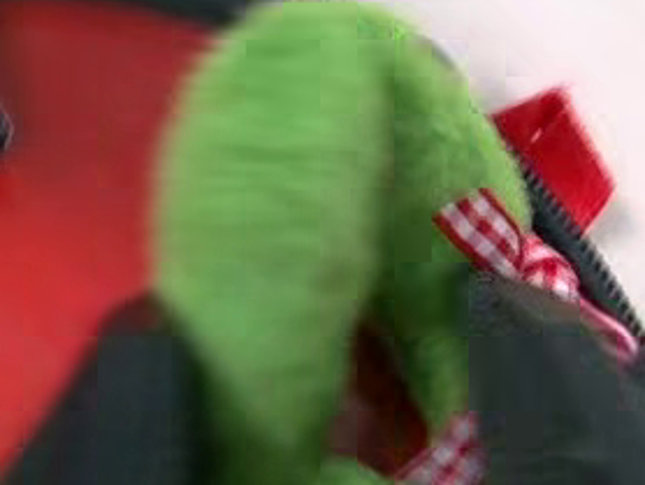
1. Can you tell how far the spot seen at 316,298 is from the camera, in cm?
8.4 cm.
2. Please compare the spot at 590,295 and the spot at 170,228 and say which is nearer to the camera.
The spot at 170,228.
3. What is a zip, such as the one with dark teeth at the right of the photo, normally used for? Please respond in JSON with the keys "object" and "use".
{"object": "zip", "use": "fastening and unfastening two edges of material"}
4. How far does the spot at 441,483 sit from the spot at 38,133, in cm?
6.8 cm.
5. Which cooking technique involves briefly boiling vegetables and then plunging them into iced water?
Blanching
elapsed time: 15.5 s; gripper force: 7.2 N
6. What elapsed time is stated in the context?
The stated elapsed time is 15.5 s.
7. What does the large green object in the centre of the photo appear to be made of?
It appears to be made of a soft, fuzzy fabric such as plush or felt.
8. what's the real distance the spot seen at 316,298 to the spot at 548,107
In cm, please.
8.1 cm.
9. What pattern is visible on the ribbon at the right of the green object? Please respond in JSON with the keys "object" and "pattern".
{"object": "ribbon", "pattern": "red and white checks"}
